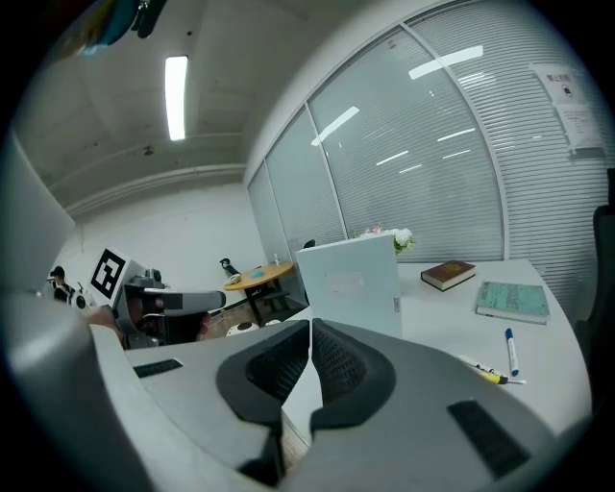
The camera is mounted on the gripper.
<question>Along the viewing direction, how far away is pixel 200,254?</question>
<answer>247.8 cm</answer>
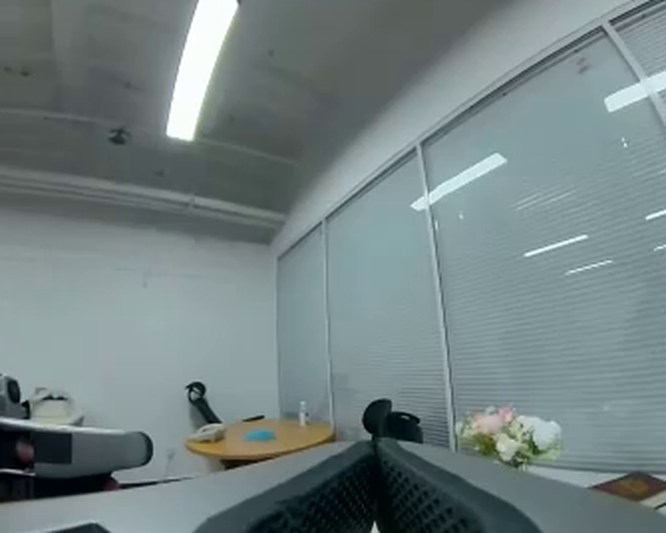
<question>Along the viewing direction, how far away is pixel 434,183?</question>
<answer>154.0 cm</answer>
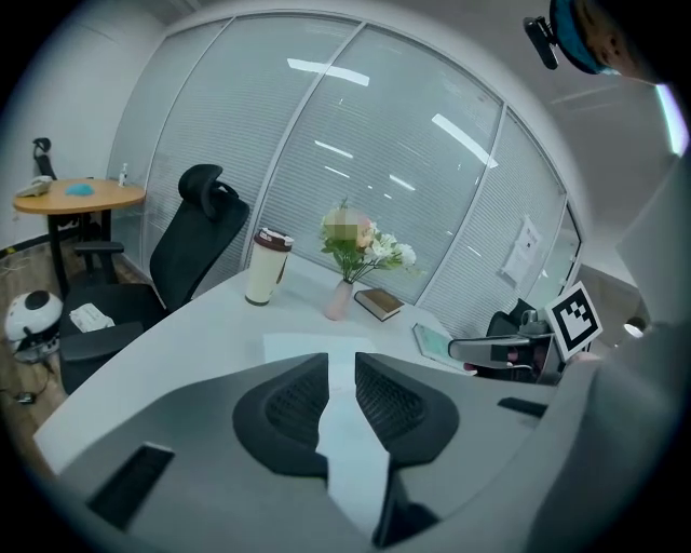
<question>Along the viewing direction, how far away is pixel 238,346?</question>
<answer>27.1 cm</answer>
